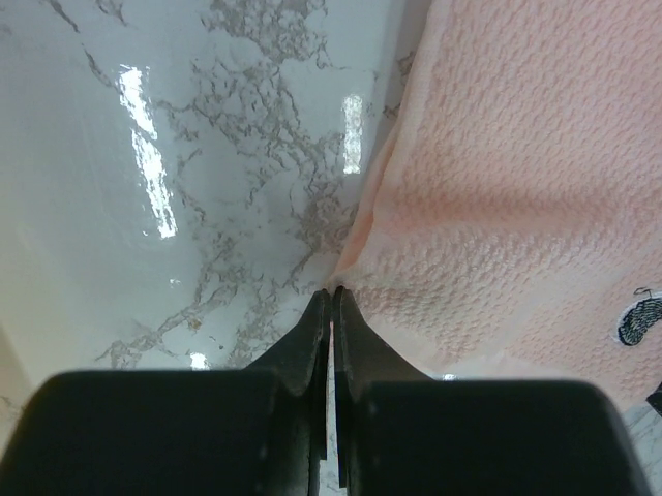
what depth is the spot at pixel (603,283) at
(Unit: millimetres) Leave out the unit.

188

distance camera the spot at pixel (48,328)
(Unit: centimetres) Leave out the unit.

14.3

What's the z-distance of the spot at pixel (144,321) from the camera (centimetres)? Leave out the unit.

15.1

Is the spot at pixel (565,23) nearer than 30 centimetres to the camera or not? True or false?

True.

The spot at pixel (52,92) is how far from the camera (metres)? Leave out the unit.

0.110

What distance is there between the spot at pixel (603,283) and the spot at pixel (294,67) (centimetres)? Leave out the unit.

16.9

